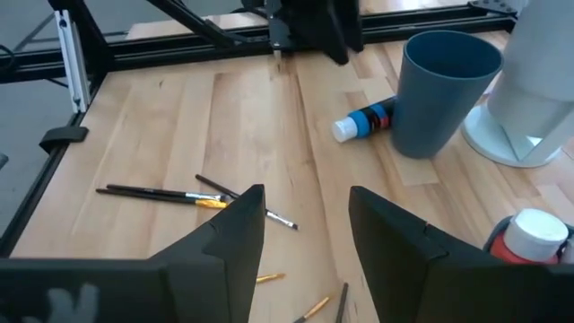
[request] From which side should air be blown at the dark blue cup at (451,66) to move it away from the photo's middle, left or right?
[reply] Left.
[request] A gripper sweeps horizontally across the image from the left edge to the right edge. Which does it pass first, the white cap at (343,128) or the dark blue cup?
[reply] The white cap.
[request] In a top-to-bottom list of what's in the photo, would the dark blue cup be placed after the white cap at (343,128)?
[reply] No.
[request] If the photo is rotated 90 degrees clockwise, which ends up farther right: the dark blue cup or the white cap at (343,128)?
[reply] The dark blue cup.
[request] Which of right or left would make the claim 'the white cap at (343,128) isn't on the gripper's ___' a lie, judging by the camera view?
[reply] Right.
